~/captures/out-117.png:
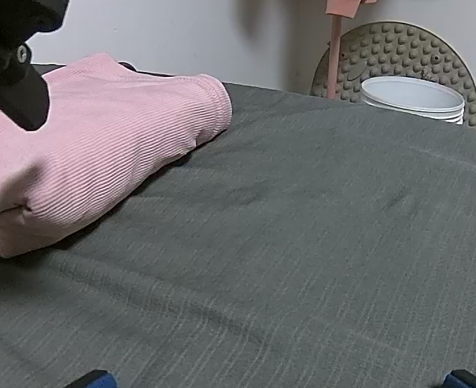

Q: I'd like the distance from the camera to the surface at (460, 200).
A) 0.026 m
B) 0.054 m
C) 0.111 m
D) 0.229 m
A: D
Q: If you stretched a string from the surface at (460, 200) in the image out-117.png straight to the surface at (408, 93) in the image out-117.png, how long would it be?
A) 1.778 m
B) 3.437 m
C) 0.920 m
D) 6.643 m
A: C
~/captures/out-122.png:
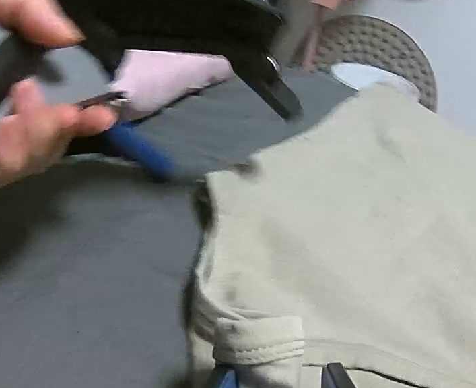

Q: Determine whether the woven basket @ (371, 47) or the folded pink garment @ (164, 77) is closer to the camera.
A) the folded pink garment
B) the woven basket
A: A
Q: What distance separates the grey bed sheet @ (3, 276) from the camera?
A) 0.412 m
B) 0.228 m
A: B
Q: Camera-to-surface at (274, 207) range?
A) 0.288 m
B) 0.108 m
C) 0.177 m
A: A
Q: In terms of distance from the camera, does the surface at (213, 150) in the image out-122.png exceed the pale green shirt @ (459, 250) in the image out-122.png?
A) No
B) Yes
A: B
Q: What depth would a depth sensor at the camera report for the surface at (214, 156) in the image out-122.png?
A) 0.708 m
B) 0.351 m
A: B
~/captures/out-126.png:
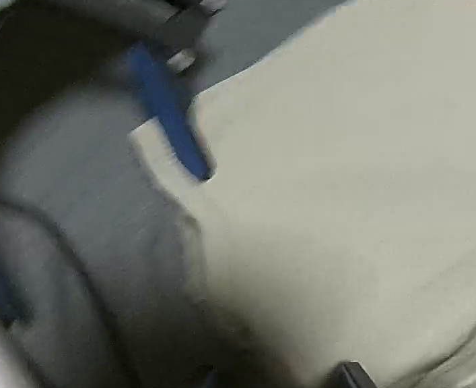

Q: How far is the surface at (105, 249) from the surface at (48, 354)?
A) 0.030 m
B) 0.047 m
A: B
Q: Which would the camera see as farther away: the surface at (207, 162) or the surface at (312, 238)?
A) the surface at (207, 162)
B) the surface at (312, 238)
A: A
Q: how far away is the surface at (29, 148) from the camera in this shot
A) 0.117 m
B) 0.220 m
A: B
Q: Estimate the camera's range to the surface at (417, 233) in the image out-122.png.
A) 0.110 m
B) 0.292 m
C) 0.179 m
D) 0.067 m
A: B
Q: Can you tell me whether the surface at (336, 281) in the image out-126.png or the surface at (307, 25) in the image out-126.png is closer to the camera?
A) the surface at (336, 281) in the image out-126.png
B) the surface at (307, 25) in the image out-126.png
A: A
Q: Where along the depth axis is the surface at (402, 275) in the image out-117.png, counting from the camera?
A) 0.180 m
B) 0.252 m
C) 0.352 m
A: A
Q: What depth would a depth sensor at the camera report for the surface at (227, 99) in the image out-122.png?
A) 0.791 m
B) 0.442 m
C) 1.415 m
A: B
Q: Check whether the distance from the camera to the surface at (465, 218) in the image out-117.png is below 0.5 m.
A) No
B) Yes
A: B
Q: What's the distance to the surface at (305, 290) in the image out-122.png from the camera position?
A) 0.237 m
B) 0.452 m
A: A
